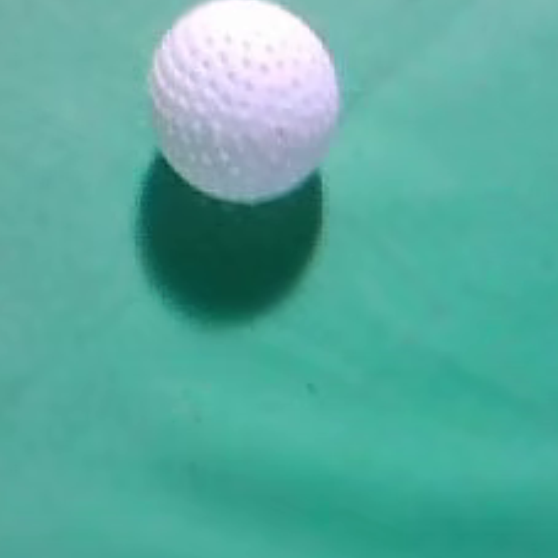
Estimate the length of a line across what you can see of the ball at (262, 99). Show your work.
Real size ≈ 3.6 cm
Opposite edges: (153, 99), (337, 99)
Size in the image = 337 - 153 = 184 px
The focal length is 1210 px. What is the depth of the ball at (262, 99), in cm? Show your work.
Distance = focal length * real size / size in the image = 1210 * 3.6 / 184 = 23.7 cm
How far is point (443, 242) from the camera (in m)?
0.269
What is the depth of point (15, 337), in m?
0.256
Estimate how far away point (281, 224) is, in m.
0.267
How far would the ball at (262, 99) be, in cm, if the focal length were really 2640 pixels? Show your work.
Distance = focal length * real size / size in the image = 2640 * 3.6 / 184 = 51.7 cm
